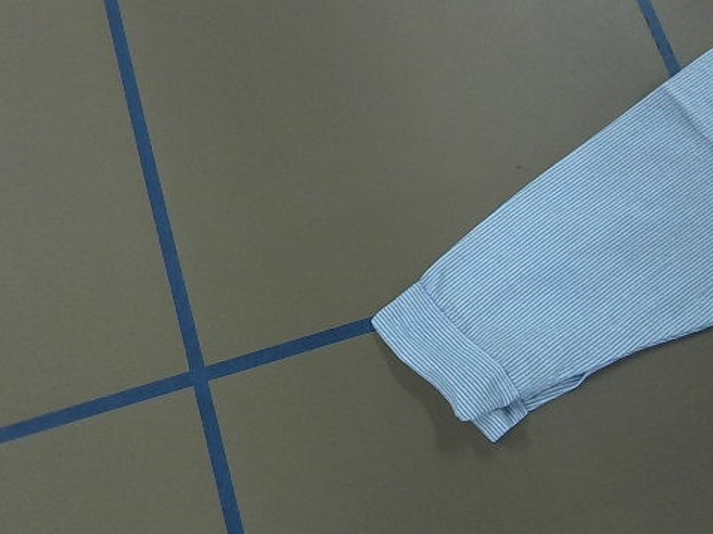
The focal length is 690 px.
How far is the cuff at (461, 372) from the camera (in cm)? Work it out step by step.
Physical size ≈ 11.3 cm
Edges: (392, 302), (511, 424)
Size in the image = √((511 − 392)² + (424 − 302)²) = 170 px
Distance from the camera = focal length × physical size ÷ size in the image = 690 × 11.3 ÷ 170 = 45.9 cm
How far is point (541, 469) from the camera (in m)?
0.457
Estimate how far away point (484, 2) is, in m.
0.541
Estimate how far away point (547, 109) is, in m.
0.521
